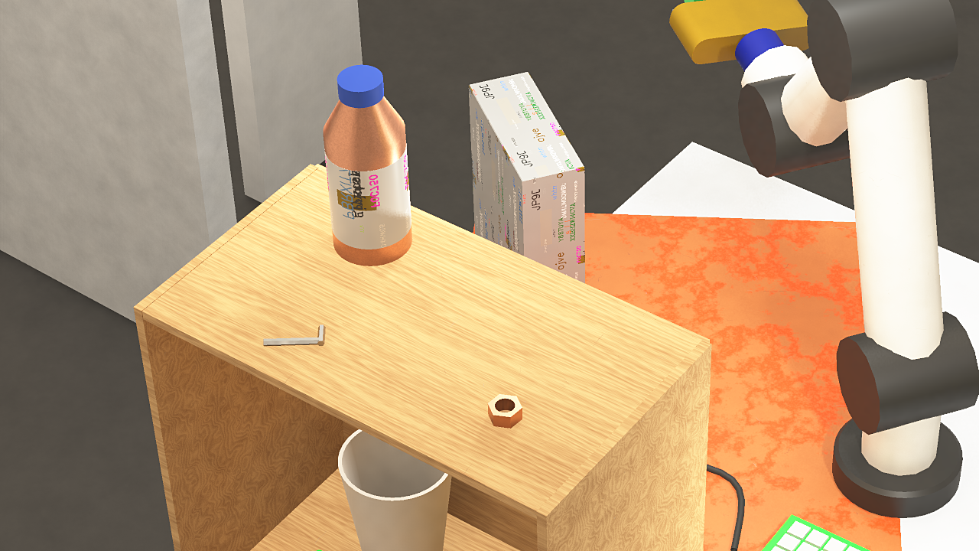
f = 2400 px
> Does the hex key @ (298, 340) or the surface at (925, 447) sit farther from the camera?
the surface at (925, 447)
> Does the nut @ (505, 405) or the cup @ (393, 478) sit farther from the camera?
the cup
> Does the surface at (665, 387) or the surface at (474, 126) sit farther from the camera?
the surface at (474, 126)
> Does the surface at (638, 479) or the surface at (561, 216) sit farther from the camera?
the surface at (561, 216)
